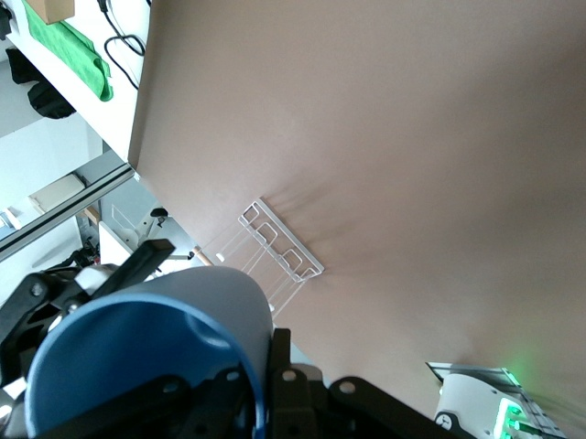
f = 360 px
How far do you reckon the cup near (x=138, y=358) is from the spot at pixel (x=123, y=120)? Tell me briefly. About 40.1 inches apart.
With the cup near (x=138, y=358) as zero, what's the depth of the spot at pixel (x=133, y=72)? Answer in a sentence. That's about 26.0 inches.
Depth reading at the spot at pixel (x=284, y=149)? Answer in a sentence. The depth is 26.0 inches.
distance camera the spot at pixel (x=536, y=373)
Tell me briefly. Looks like 24.1 inches.
Depth ordering question: the spot at pixel (x=82, y=64) in front of the spot at pixel (x=146, y=52) relative to the camera? Reply YES or NO. NO
Determine whether the spot at pixel (x=123, y=120) or the spot at pixel (x=219, y=108) is closer to the camera. Answer in a sentence. Pretty sure it's the spot at pixel (x=219, y=108).
How far would I have to move to get from the spot at pixel (x=146, y=52) to the spot at pixel (x=284, y=149) in a straight line? Tell me briefly. Close to 14.9 inches.
